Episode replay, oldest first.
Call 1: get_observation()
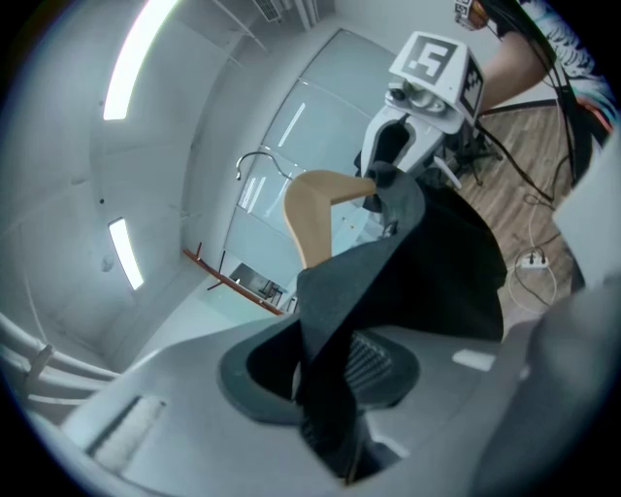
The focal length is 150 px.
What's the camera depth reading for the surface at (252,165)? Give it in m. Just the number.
2.06
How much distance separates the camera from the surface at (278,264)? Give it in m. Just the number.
2.91
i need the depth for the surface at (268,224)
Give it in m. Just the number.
2.53
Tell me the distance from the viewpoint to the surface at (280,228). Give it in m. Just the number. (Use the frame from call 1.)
2.53
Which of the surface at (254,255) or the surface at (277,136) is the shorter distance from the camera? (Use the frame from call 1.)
surface at (277,136)
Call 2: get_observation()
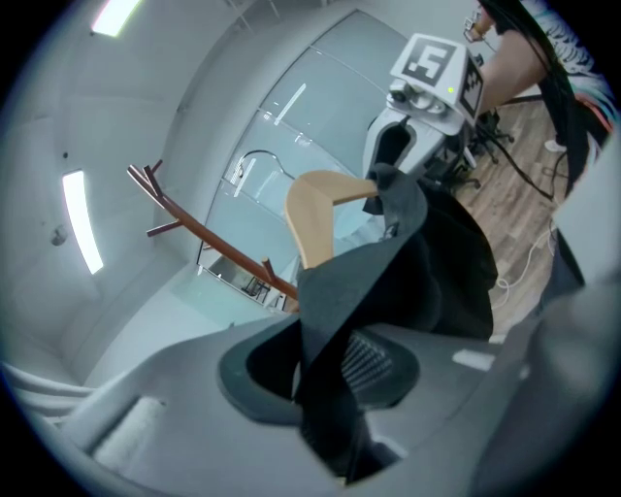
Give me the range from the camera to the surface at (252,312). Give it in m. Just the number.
2.92
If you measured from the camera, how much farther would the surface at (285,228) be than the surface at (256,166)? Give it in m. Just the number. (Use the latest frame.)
0.41
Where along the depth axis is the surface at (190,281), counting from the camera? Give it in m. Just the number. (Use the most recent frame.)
2.45
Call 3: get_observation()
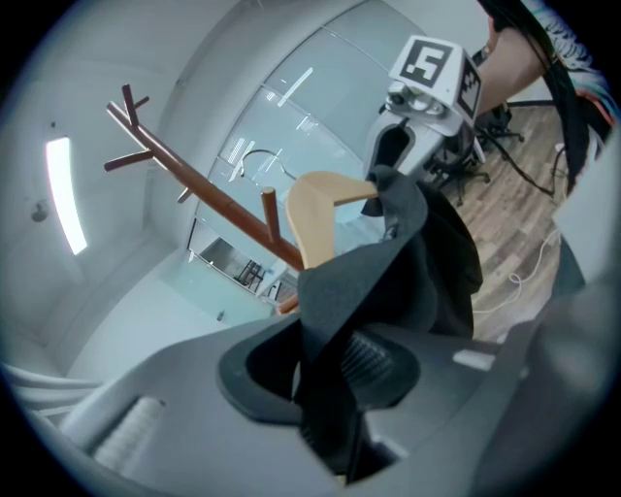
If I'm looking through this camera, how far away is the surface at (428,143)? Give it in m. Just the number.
0.12
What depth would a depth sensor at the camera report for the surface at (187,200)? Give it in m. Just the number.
1.96
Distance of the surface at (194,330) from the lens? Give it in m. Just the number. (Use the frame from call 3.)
1.82
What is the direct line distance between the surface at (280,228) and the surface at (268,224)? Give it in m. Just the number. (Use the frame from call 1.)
0.24
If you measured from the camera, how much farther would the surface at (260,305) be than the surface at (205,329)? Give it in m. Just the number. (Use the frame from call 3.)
1.03
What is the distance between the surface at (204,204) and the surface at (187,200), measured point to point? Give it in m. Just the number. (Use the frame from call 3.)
0.35
